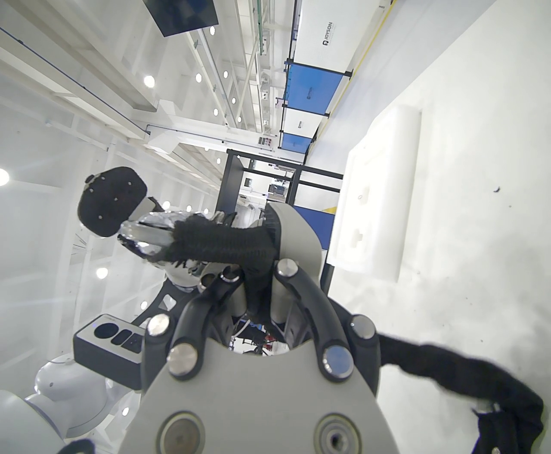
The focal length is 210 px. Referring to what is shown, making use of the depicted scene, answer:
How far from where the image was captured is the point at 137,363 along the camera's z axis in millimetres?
151

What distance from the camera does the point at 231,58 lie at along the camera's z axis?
5457mm

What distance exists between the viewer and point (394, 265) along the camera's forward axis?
30.5 cm

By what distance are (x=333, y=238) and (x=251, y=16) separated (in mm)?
6165

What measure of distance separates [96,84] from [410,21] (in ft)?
14.30

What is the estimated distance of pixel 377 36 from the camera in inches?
96.32

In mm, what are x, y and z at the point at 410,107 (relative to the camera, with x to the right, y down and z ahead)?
(257, -198, 333)

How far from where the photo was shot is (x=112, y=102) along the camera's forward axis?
3.61 m

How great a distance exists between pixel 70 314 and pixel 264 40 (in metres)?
7.30

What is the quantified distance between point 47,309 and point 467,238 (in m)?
5.14

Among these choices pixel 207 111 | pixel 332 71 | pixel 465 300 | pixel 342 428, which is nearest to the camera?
pixel 342 428

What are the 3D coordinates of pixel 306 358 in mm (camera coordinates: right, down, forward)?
(13, 42, 61)

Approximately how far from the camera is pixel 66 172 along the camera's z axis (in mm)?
3223

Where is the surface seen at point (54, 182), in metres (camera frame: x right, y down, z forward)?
(-3.219, -0.607, 3.081)

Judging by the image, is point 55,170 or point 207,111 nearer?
point 55,170

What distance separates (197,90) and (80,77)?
2703mm

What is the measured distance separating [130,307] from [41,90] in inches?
180.95

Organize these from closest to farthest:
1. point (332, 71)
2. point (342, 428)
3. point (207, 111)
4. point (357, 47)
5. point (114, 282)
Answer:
1. point (342, 428)
2. point (357, 47)
3. point (332, 71)
4. point (114, 282)
5. point (207, 111)

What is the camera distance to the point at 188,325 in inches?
2.79

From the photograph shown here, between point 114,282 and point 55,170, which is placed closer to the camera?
point 55,170

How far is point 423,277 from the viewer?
0.831ft

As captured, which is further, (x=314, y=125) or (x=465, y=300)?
(x=314, y=125)

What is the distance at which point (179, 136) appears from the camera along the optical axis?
440.6 cm
